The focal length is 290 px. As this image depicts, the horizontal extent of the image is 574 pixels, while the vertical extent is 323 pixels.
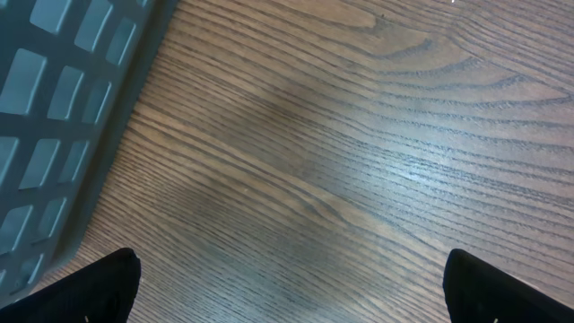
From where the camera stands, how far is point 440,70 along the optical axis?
0.19 m

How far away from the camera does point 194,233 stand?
210 mm

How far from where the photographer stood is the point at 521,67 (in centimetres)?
18.7

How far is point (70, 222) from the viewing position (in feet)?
0.60

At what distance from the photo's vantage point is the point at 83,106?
0.15m

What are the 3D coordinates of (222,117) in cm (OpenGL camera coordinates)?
(-4.6, 3.2, -20.8)

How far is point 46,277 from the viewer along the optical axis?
0.700 feet

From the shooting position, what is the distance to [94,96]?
0.16 metres

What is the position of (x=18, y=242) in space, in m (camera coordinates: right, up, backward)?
(-0.138, -0.041, -0.148)

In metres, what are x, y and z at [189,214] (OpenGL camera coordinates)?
(-0.071, -0.038, -0.210)

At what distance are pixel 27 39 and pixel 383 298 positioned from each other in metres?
0.23

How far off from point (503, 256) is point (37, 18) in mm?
274

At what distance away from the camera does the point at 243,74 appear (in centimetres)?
20.7

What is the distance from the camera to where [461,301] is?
0.282ft

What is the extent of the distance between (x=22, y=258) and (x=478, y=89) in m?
0.29

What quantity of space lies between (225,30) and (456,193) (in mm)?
195

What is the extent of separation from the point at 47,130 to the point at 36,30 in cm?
4.6

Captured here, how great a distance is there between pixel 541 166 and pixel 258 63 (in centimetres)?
19.8
